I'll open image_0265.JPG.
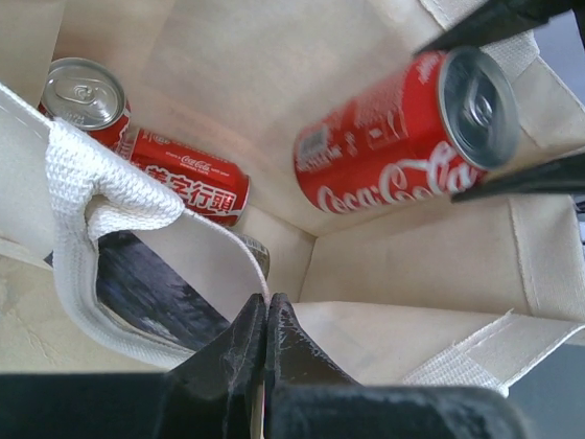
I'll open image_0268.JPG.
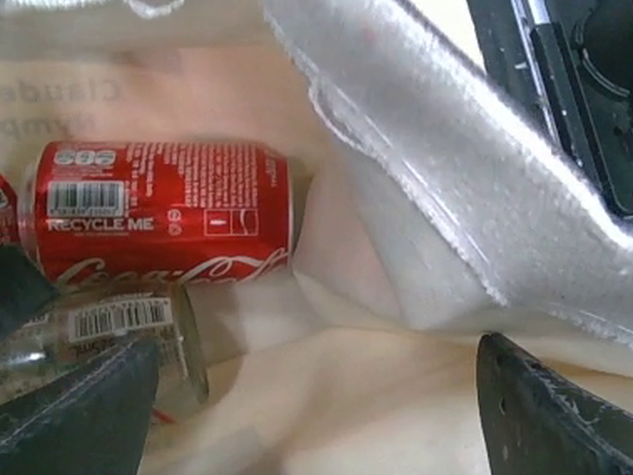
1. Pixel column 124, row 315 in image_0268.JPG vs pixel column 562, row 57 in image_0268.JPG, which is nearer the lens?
Pixel column 124, row 315 in image_0268.JPG
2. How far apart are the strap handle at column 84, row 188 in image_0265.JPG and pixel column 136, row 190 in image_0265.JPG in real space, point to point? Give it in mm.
14 millimeters
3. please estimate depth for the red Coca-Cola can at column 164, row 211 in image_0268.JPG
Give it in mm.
277 millimeters
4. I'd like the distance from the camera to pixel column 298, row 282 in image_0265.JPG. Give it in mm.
433 millimeters
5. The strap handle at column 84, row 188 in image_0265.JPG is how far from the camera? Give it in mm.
114 millimeters
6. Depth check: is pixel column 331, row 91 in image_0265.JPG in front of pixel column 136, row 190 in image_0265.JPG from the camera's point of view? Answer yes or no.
No
